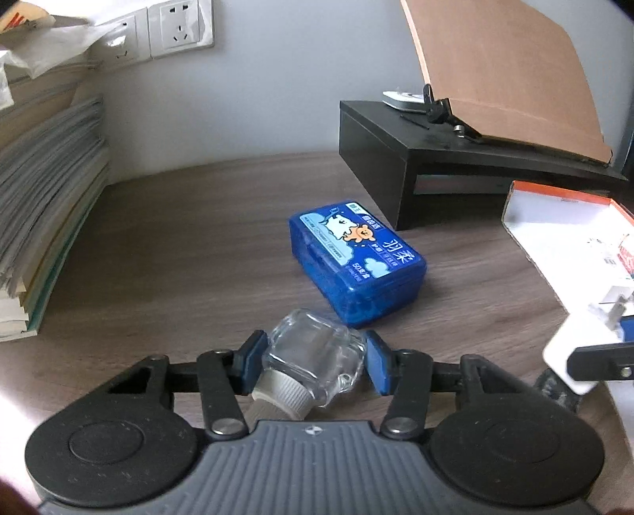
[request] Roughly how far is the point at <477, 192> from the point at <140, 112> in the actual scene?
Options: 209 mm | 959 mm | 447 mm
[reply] 447 mm
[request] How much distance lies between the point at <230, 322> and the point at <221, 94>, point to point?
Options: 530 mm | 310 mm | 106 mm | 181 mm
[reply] 310 mm
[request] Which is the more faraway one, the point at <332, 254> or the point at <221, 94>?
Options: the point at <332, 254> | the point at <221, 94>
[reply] the point at <221, 94>
